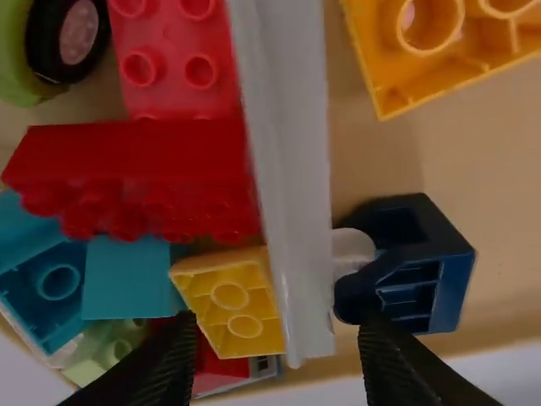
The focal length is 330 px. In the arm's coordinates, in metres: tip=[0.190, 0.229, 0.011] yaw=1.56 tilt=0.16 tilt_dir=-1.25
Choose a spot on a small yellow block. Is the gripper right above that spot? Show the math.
Small yellow block: at (232, 299)
Where the gripper would land: (280, 323)
Gap right in the picture ≈ -0.017 m
Gap up in the picture ≈ -0.003 m
Picture right, in the arm's axes = (cos(yaw), sin(yaw)) = (cos(1.56), sin(1.56)) = (0.011, 1.000)
Picture up, in the arm's axes = (-sin(yaw), cos(yaw)) = (-1.000, 0.011)
Move = gap right · picture right + gap up · picture up = -0.017 · (0.011, 1.000) + (-0.003) · (-1.000, 0.011) = (0.003, -0.017) m
Goal = tip + move = (0.190, 0.229) + (0.003, -0.017) = (0.193, 0.212) m
Length of the move = √(0.003² + (-0.017)²) = 0.017 m
Lined up (within 0.02 m)? 0.017 < 0.02, so yes
